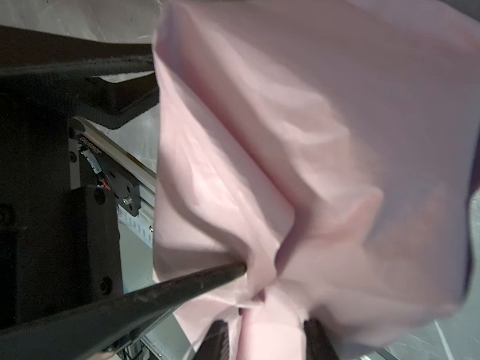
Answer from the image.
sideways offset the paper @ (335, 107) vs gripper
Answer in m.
Right 0.015 m
